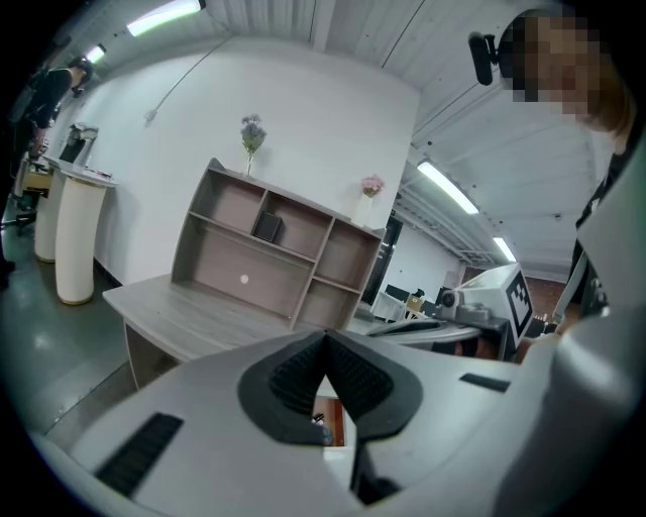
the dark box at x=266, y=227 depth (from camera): 17.6 inches.
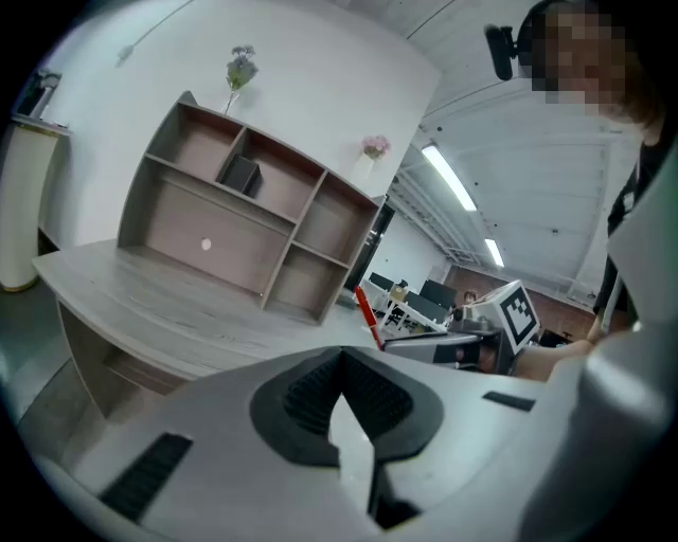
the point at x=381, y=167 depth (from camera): 19.9 inches.
